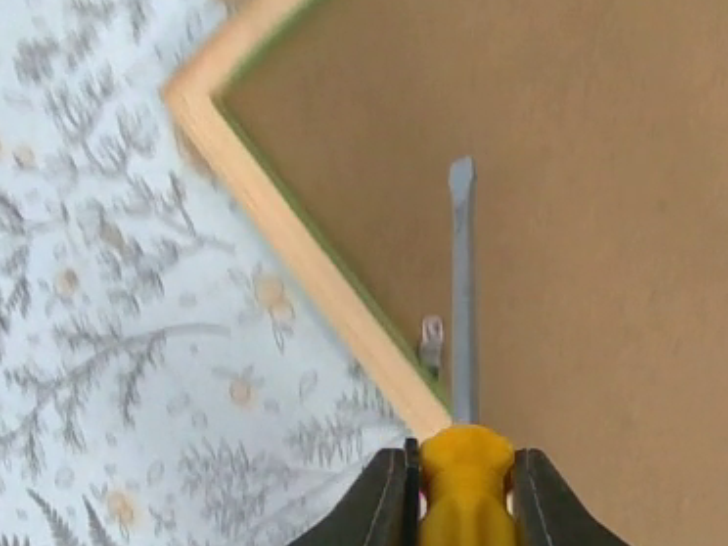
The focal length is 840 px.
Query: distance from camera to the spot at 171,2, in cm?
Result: That's 34.6 cm.
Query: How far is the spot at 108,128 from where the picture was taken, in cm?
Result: It's 35.9 cm away.
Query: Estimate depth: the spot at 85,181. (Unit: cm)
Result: Roughly 36.3 cm.
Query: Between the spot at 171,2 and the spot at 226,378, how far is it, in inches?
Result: 5.8 in or so.
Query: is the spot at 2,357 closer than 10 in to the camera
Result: nope
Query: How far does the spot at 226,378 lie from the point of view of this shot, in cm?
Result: The camera is 34.4 cm from the spot at 226,378.
